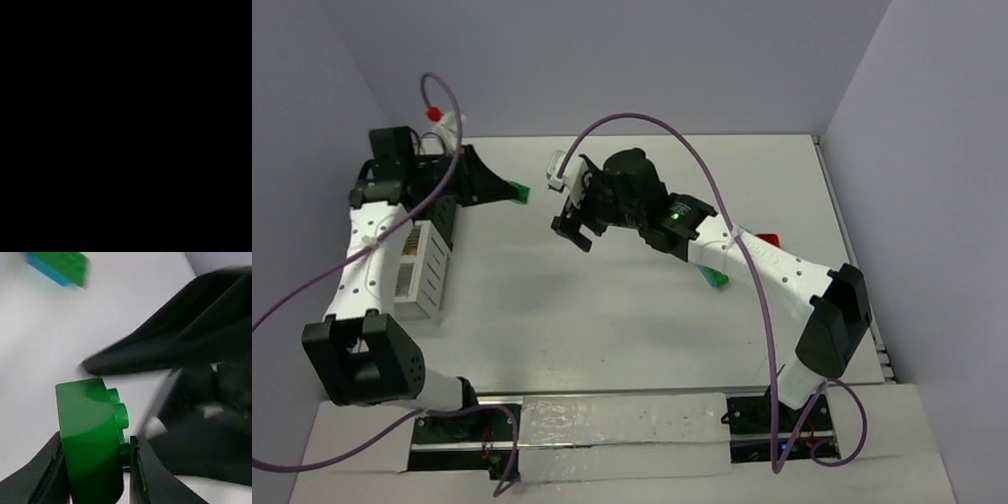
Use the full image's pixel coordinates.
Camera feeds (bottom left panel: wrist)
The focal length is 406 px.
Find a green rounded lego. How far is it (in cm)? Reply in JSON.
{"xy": [89, 422], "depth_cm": 12.5}
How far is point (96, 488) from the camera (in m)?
0.128
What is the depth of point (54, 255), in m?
0.480
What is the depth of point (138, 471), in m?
0.106
